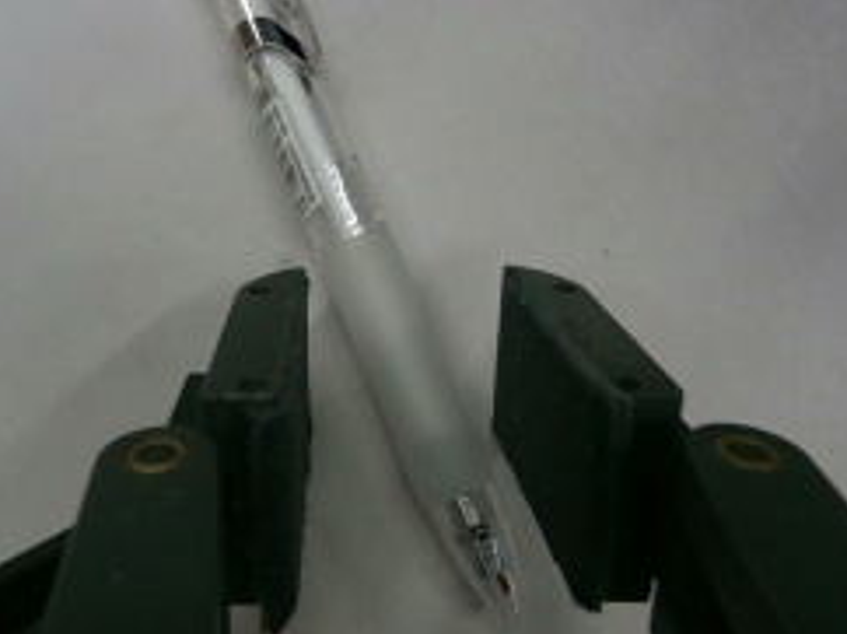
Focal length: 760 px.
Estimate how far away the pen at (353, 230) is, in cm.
11.3
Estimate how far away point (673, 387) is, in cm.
7.0
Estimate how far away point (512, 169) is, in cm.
13.1
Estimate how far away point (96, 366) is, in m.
0.11
